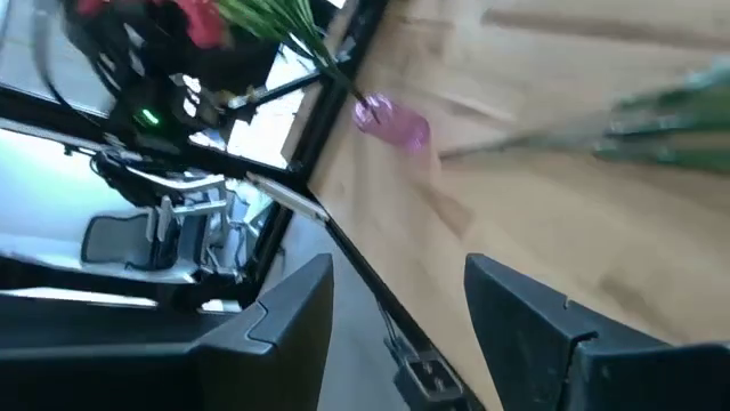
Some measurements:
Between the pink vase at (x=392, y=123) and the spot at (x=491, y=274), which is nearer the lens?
the spot at (x=491, y=274)

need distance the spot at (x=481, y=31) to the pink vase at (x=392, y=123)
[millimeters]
145 mm

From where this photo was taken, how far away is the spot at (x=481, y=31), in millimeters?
420 mm

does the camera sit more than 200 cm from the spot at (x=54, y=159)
yes

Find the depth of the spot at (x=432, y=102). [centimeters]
45.8 cm

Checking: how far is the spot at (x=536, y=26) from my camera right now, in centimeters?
36.3 cm

